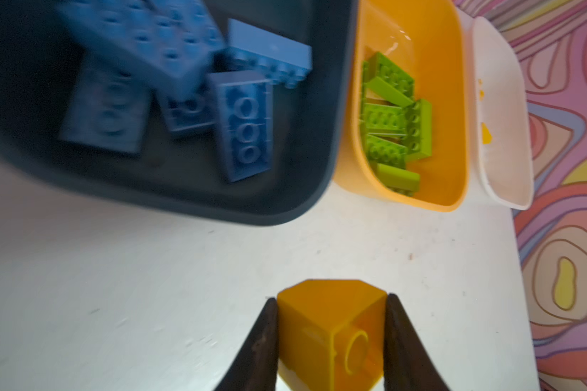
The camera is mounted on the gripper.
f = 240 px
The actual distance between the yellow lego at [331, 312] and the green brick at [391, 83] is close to 25.5 centimetres.
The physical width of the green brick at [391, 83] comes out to 4.3 centimetres.
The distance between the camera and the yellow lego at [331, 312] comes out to 7.7 centimetres.
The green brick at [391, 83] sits 27.4 centimetres from the camera.
